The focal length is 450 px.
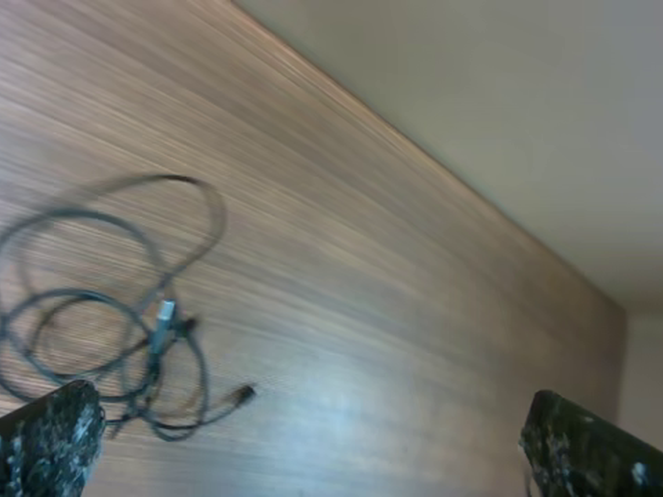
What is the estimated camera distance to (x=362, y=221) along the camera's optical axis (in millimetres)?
504

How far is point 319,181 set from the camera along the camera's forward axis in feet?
1.537

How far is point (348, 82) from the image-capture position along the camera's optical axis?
0.486 m

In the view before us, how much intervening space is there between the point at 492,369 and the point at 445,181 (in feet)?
0.918

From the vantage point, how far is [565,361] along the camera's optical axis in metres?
0.782

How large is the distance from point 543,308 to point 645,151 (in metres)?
0.343

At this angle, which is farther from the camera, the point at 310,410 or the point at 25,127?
the point at 310,410

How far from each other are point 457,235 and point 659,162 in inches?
9.12

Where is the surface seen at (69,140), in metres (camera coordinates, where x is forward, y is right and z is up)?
(0.328, -0.196, 0.081)

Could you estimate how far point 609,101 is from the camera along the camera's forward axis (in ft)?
1.351

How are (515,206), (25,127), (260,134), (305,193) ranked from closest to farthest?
(25,127)
(260,134)
(305,193)
(515,206)

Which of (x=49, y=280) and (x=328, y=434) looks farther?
(x=328, y=434)

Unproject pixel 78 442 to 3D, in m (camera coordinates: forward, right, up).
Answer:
(0.085, -0.049, -0.038)

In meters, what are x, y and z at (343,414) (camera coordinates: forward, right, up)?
(0.477, 0.012, -0.178)

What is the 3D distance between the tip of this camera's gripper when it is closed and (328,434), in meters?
0.403

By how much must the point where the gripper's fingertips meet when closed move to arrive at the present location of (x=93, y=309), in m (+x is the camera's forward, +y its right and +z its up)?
(0.239, -0.178, -0.013)

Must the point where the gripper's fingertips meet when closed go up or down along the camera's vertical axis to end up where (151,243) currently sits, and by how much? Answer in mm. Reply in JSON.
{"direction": "up", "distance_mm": 38}

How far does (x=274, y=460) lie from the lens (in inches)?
16.71

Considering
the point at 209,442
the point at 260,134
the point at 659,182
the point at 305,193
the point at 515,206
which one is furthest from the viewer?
the point at 515,206

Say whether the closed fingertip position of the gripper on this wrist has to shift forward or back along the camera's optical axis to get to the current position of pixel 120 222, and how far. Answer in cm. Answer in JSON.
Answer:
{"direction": "forward", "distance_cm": 25.3}

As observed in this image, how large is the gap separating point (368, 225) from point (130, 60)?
28.5cm

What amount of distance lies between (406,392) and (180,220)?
0.336m

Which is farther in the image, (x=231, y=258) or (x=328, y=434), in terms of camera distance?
(x=328, y=434)

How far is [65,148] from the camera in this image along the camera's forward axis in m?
0.326

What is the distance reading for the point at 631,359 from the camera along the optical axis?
0.945m

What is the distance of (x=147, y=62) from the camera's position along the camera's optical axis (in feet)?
1.196

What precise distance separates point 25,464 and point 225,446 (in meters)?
0.356
